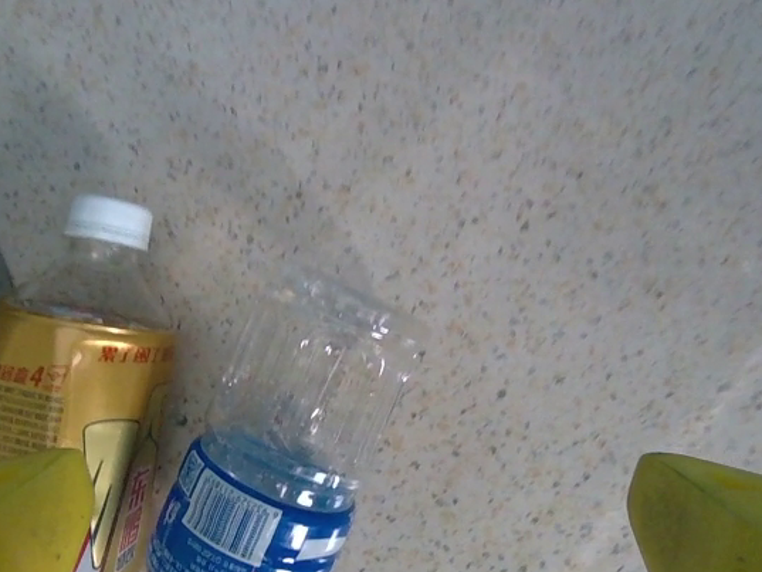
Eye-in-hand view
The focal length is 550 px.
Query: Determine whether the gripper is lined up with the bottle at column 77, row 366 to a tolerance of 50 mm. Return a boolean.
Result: false
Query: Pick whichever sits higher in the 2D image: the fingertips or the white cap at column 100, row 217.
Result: the white cap at column 100, row 217
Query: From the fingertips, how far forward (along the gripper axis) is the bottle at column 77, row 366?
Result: 7.8 cm
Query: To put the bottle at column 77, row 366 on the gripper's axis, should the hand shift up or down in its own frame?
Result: down
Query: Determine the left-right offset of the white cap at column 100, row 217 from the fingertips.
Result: left by 9.5 cm
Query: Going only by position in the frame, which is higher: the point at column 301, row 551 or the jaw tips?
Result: the jaw tips
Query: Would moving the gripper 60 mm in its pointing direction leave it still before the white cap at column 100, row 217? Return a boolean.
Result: true
